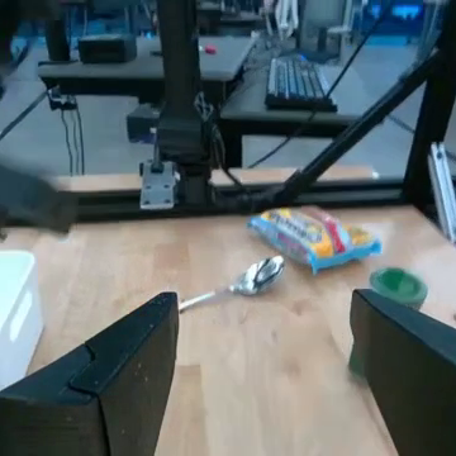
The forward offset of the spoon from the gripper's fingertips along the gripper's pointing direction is 33.4 centimetres.
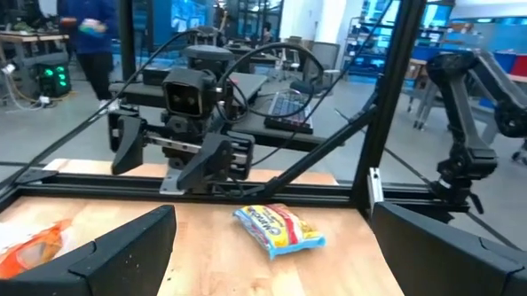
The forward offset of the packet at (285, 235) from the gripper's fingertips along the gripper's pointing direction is 31.6 centimetres.
